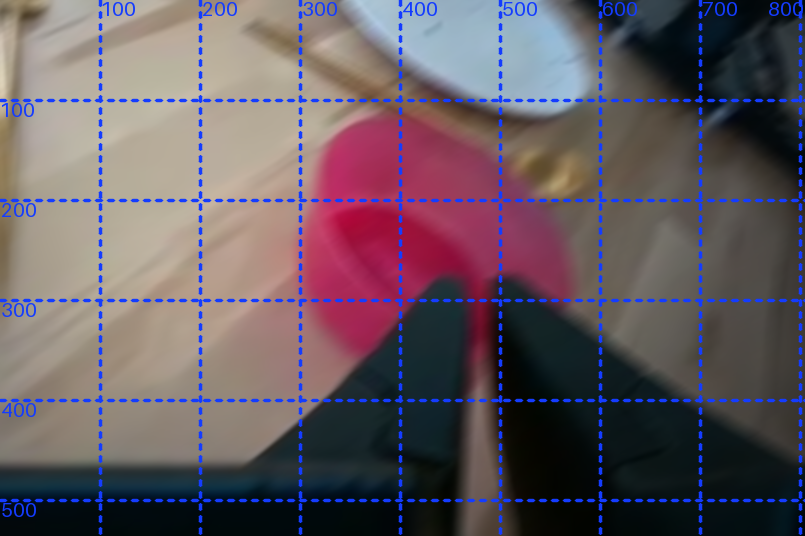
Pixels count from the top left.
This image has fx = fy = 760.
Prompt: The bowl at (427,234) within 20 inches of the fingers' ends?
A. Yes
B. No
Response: A

